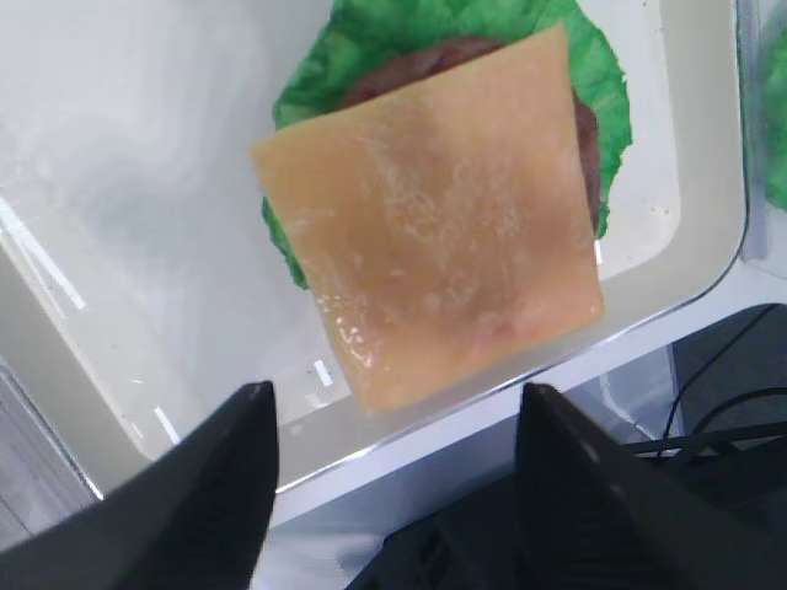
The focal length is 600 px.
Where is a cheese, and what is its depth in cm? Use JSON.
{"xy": [431, 205], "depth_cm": 16.0}
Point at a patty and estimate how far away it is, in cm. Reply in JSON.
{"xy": [449, 54], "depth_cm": 15.5}
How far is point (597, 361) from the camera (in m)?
0.262
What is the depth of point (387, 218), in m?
0.158
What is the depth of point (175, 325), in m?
0.206
